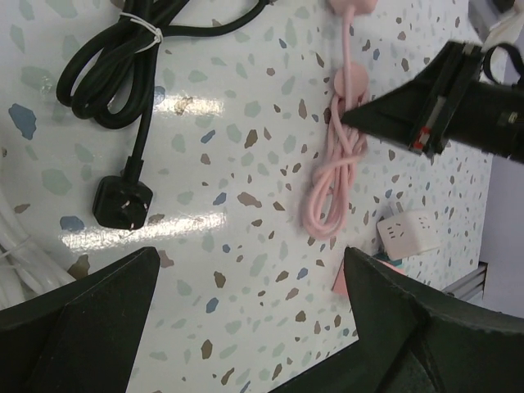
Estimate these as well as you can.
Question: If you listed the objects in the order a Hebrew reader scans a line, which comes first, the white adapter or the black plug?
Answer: the white adapter

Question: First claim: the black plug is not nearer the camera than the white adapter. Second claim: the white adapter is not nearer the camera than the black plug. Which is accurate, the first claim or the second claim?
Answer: the second claim

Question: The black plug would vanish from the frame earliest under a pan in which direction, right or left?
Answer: right

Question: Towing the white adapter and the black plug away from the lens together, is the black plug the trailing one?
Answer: yes

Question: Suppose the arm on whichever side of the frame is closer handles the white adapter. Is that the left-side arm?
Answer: no

